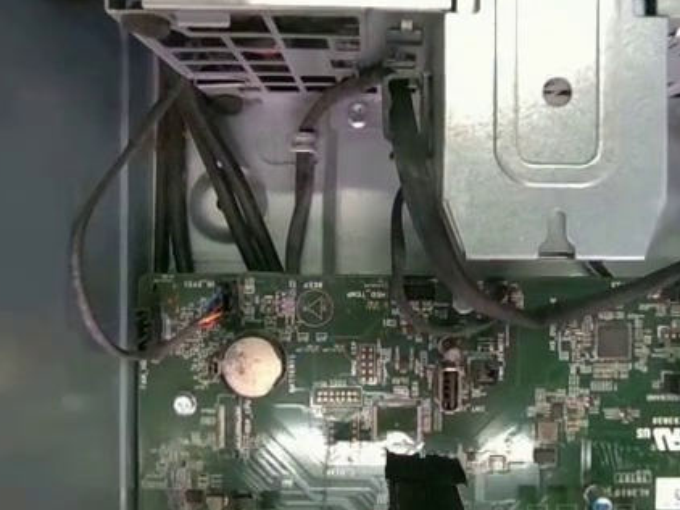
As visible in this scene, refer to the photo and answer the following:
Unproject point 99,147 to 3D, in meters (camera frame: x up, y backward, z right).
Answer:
(0.032, -0.197, -0.072)

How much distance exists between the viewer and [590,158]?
0.133 m

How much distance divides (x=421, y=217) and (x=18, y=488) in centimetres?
11.6

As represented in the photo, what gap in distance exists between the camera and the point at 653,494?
0.217 meters

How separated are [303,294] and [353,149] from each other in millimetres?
56

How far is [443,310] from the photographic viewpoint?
0.719ft

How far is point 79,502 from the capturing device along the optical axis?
0.191 meters

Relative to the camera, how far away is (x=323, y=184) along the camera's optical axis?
0.769 ft

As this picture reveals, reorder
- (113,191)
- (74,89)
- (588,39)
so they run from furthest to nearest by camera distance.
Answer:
(113,191) → (74,89) → (588,39)

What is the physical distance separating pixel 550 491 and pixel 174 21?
0.622ft

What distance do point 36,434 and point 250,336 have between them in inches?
2.80

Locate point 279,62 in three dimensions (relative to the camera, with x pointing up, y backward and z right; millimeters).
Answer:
(55, -184, -17)

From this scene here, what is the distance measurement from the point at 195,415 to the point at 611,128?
0.537 ft

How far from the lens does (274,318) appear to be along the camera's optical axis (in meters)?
0.222

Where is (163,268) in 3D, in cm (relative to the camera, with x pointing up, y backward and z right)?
(-0.5, -23.3, -6.2)

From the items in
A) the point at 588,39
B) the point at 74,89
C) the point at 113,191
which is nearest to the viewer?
the point at 588,39

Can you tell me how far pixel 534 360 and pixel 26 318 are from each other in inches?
6.13

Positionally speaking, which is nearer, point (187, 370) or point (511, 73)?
point (511, 73)

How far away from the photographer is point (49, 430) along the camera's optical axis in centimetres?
17.3

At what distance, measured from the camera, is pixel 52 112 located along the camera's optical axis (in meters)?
0.170

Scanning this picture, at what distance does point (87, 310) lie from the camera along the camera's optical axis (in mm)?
183

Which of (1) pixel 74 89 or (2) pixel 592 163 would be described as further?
(1) pixel 74 89

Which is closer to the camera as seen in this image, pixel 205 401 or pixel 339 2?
pixel 339 2
